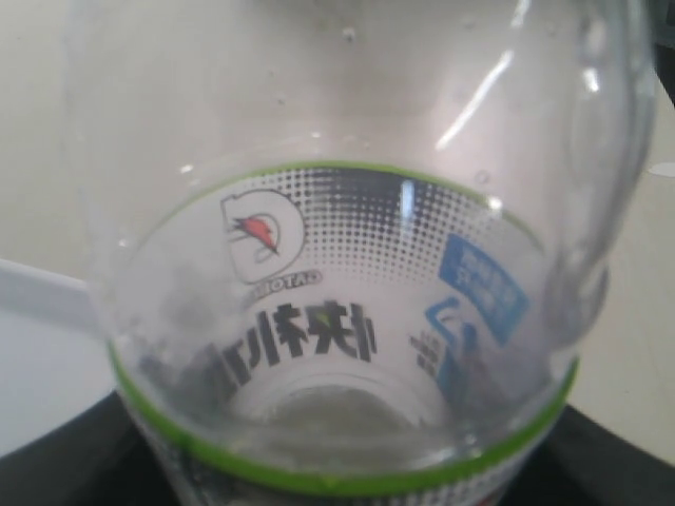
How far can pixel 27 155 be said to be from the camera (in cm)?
30.2

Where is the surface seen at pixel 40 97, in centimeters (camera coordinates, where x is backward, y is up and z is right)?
(-34.8, 8.8, -19.6)

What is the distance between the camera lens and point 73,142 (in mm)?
309

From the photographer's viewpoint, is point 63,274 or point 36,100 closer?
point 63,274

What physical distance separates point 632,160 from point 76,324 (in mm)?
333

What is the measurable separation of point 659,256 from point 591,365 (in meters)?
0.09

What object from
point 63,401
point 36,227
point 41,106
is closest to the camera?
point 63,401

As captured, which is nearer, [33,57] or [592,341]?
[592,341]

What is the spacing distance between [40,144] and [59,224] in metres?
0.08

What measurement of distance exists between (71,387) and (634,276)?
262 mm

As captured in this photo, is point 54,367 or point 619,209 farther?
point 619,209

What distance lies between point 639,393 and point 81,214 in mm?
274

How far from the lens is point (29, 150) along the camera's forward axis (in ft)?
1.00

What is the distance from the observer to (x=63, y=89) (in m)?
0.36

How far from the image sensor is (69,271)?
242mm

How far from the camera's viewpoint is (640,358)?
0.23 m

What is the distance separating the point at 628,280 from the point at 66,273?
271 mm

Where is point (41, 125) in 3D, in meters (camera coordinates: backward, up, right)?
(-0.324, 0.064, -0.181)

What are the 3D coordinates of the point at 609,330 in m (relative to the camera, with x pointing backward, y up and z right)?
(-0.238, -0.046, 0.125)

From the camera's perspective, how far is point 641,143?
0.35m

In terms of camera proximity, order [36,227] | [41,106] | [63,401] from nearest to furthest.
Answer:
1. [63,401]
2. [36,227]
3. [41,106]

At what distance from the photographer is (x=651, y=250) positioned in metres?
0.28

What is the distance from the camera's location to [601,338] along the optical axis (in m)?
0.23
